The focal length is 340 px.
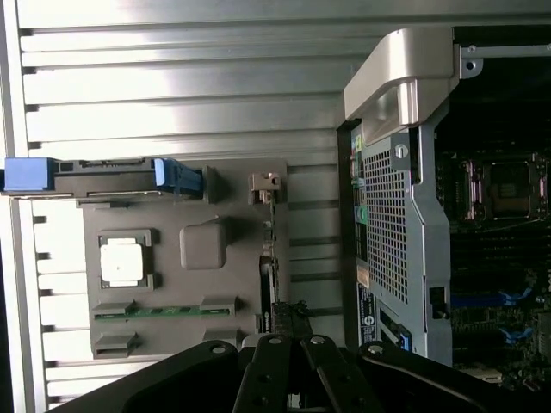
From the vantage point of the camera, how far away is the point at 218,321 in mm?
366

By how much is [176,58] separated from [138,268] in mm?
228

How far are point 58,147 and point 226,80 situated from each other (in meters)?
0.198

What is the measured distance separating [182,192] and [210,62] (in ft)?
0.582

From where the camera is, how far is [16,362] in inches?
14.58

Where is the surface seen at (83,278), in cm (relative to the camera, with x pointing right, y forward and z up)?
(-20.9, 36.8, -7.4)

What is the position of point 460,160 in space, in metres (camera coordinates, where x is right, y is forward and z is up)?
(0.197, 0.357, 0.053)

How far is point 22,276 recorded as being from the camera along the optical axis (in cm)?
36.7

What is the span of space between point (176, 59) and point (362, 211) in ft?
0.837

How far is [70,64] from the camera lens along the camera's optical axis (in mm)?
364

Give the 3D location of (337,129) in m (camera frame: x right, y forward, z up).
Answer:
(0.066, 0.352, 0.084)

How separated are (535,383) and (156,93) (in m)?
0.519

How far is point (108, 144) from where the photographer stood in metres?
0.367

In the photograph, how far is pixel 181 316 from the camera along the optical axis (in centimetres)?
34.0

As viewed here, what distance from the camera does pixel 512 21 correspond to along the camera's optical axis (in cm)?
36.8

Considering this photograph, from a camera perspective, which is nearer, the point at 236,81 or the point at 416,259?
the point at 416,259

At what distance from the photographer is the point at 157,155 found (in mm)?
368

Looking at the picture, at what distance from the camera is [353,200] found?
356mm

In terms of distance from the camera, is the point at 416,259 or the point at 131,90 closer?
the point at 416,259

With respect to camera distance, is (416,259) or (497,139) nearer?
(416,259)

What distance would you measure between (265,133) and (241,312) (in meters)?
0.197
